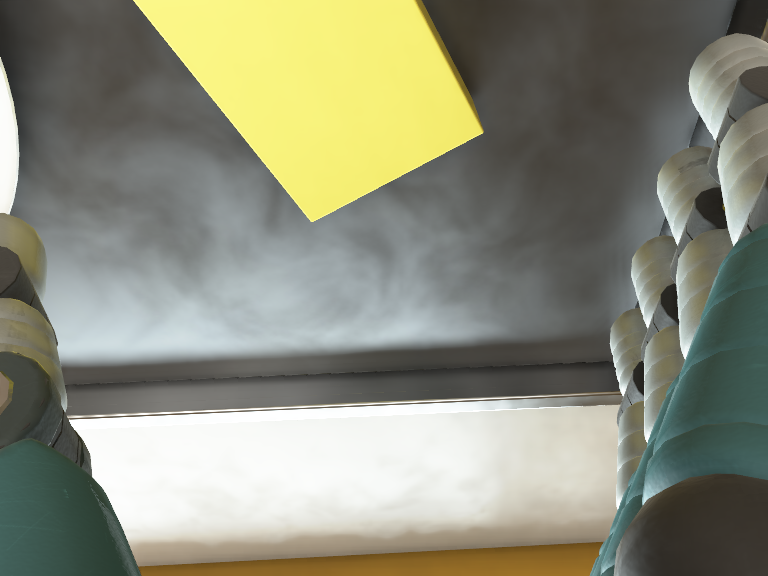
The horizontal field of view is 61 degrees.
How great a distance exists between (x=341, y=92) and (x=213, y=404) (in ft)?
0.666

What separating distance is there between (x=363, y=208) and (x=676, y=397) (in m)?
0.252

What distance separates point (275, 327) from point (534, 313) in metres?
0.142

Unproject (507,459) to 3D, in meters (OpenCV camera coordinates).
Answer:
(0.088, 0.123, 0.465)

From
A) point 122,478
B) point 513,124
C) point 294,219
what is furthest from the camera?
point 122,478

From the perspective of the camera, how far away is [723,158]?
9.9 centimetres

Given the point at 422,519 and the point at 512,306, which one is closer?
the point at 512,306

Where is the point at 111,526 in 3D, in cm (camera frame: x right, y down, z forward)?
(-3.6, 3.2, 8.6)

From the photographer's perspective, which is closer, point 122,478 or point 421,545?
point 122,478

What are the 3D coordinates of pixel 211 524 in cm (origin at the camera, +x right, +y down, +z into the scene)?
(-13.3, 18.2, 50.1)

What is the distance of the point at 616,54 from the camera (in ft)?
0.865

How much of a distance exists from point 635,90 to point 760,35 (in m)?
0.048

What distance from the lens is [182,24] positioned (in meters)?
0.218

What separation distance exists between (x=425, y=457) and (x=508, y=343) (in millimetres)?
130

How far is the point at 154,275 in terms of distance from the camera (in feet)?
1.067

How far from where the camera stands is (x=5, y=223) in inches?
5.23

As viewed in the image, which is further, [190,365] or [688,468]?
[190,365]

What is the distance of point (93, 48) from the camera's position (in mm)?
251

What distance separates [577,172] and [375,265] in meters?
0.106

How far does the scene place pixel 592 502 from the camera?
50.9 cm

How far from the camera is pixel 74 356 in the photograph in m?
0.359

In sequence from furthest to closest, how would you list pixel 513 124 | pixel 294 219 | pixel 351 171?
pixel 294 219, pixel 513 124, pixel 351 171

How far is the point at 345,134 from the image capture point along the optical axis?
0.812 ft
